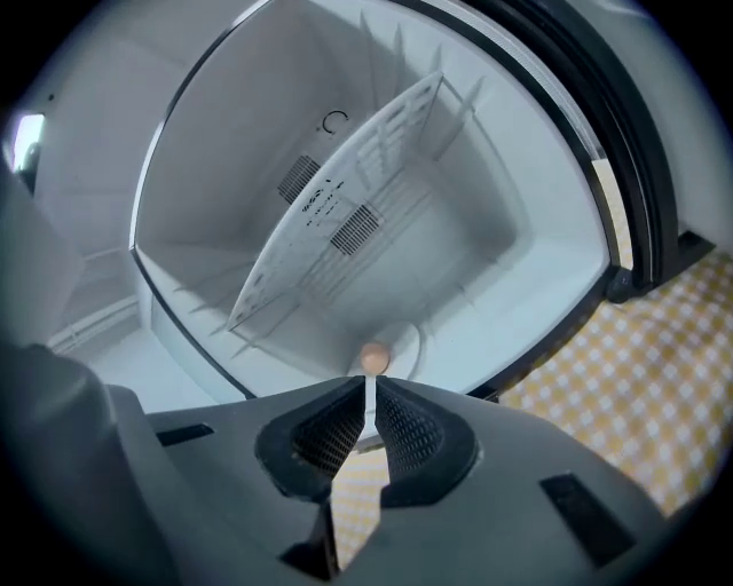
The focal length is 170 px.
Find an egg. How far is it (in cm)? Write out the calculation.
Location: (373, 357)
Edge pixels: (375, 342), (375, 375)
Span in pixels = 375 - 342 = 33 px
True span: about 4.6 cm
Depth = focal length * true span / span in pixels = 170 * 4.6 / 33 = 23.7 cm
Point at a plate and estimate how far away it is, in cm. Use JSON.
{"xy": [416, 338], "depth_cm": 22.1}
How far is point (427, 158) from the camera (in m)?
0.221
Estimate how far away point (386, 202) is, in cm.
27.2
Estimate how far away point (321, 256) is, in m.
0.319
